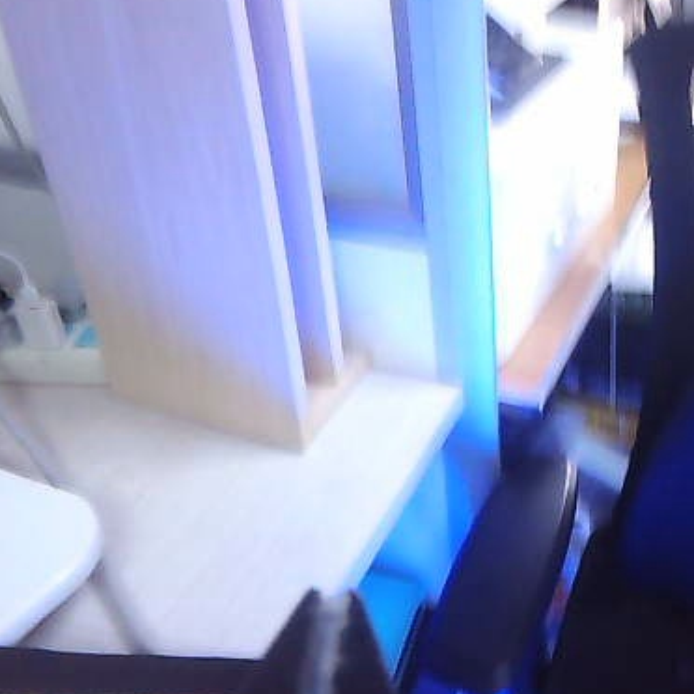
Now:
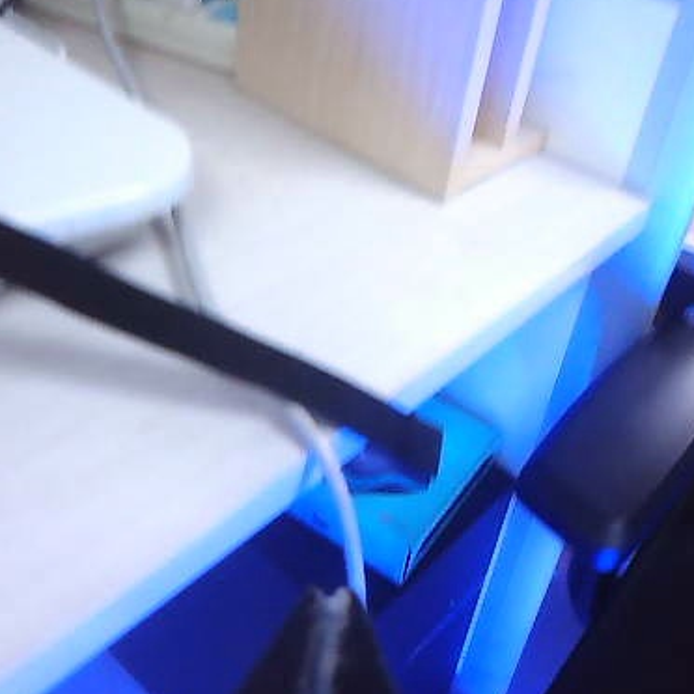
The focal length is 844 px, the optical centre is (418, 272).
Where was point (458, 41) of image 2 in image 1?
[272, 342]
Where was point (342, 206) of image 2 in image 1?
[225, 487]
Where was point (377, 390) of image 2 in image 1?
hidden
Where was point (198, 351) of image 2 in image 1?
[146, 686]
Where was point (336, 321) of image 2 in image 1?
[243, 601]
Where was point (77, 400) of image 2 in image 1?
out of view
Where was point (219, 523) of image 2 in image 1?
out of view
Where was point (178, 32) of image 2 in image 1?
[53, 365]
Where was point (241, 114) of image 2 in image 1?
[125, 425]
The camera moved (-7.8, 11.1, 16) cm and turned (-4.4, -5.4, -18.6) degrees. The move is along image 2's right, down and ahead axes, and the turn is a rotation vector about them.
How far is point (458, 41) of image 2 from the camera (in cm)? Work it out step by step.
Match in image 1: (272, 342)
Lens distortion: small
Corrected for the turn = (272, 342) rotated by (4.4, 5.4, 18.6) degrees = (348, 241)
Disparity in y = 241 − 41 = 200 px
Pixels from centre = 241 − 272 = -31 px
Depth = (focal length × move down − pixels from centre × move ahead) / disparity = (844 × 11.1 − (-31) × 16) / 200 = (9368.4 − (-496)) / 200 = 9864.4 / 200 = 49.3 cm
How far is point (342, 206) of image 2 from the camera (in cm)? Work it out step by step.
Match in image 1: (225, 487)
Lens distortion: small
Corrected for the turn = (225, 487) rotated by (4.4, 5.4, 18.6) degrees = (262, 359)
Disparity in y = 359 − 206 = 153 px
Pixels from centre = 359 − 272 = 87 px
Depth = (focal length × move down − pixels from centre × move ahead) / disparity = (844 × 11.1 − 87 × 16) / 153 = (9368.4 − 1392) / 153 = 7976.4 / 153 = 52.1 cm
